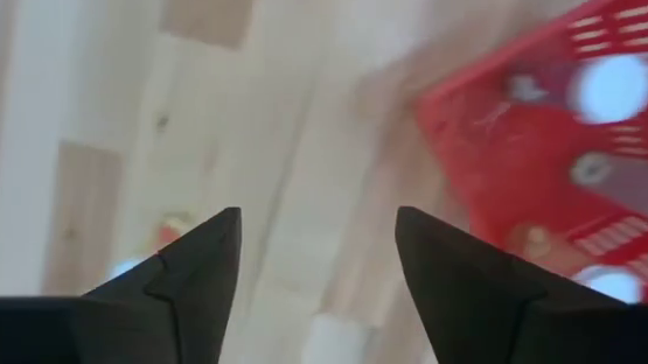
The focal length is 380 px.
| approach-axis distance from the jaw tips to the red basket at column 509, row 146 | 11.1 centimetres |
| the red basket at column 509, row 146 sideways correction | right: 12.0 centimetres |
